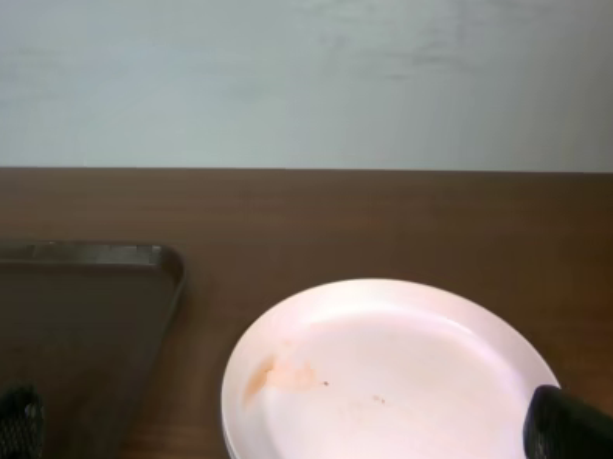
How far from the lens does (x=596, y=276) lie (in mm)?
429

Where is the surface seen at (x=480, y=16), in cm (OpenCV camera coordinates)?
(18.3, -22.6, 53.7)

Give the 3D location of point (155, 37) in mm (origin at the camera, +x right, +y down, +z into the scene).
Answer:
(-170, -216, 555)

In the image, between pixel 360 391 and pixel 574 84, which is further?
pixel 574 84

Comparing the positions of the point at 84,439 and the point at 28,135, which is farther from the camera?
the point at 28,135

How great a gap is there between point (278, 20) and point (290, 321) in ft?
1.164

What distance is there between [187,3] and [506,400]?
48.5cm

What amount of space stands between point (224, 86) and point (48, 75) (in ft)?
0.689

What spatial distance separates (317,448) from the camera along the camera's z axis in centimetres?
27.3

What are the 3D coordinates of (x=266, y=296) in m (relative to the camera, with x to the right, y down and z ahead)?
(-0.033, 0.054, 0.400)

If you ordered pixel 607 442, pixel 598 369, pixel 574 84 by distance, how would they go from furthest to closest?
pixel 574 84
pixel 598 369
pixel 607 442

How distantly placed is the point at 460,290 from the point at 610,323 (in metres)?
0.106

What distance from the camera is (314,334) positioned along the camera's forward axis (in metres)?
0.339

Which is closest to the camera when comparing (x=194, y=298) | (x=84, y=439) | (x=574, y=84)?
(x=84, y=439)

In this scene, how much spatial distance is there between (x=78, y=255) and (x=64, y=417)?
179 millimetres

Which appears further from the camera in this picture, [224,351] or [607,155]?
[607,155]

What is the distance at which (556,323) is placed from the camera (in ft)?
1.235

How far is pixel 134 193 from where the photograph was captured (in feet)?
1.859

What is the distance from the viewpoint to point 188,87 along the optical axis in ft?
1.906

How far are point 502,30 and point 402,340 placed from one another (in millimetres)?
380

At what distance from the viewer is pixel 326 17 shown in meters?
0.540

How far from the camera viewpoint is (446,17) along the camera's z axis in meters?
0.538

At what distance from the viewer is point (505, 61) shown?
559 millimetres
